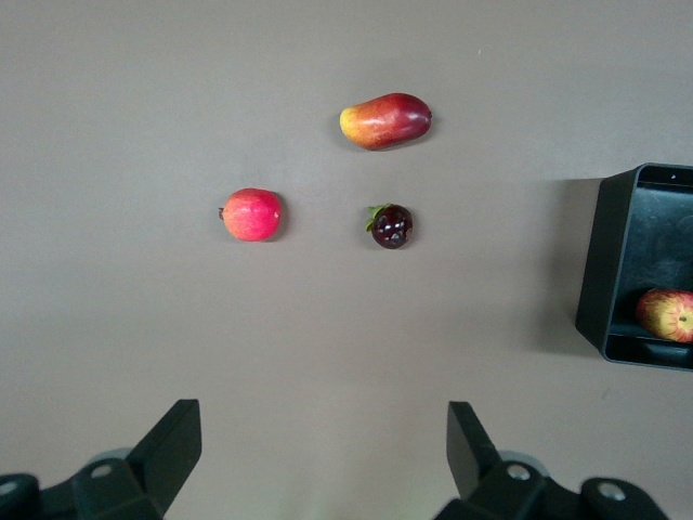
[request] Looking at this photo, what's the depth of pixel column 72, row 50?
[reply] 630 millimeters
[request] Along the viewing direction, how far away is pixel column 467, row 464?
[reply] 124 millimeters
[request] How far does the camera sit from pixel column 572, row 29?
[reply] 558 millimeters
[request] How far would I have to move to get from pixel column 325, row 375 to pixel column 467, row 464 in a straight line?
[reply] 553 millimeters
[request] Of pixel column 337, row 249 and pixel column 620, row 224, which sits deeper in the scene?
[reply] Pixel column 337, row 249
